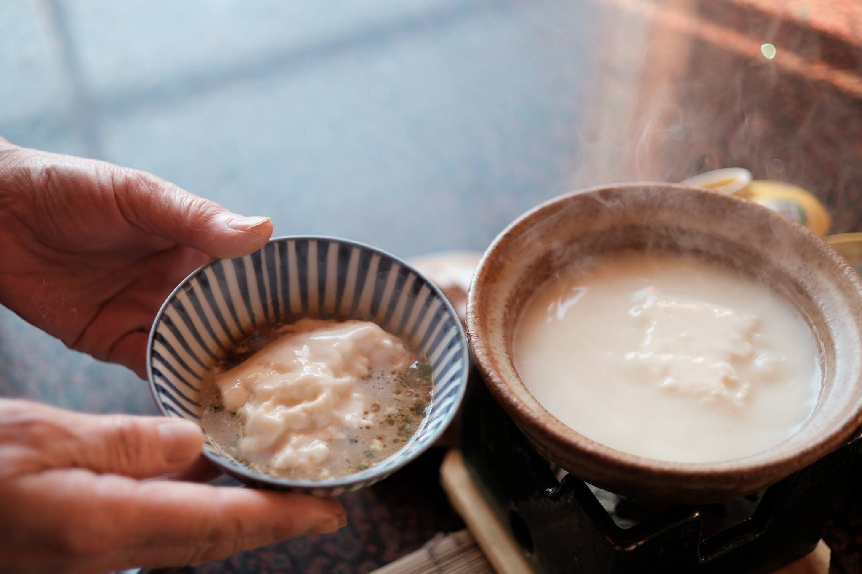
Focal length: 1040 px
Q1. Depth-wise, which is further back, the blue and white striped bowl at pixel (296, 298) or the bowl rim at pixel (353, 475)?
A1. The blue and white striped bowl

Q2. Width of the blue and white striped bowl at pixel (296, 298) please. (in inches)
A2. Roughly 4.9 inches

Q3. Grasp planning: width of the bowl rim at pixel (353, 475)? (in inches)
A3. Roughly 4.3 inches

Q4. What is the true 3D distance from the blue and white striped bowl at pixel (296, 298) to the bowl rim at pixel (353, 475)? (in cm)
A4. Roughly 10.1 centimetres

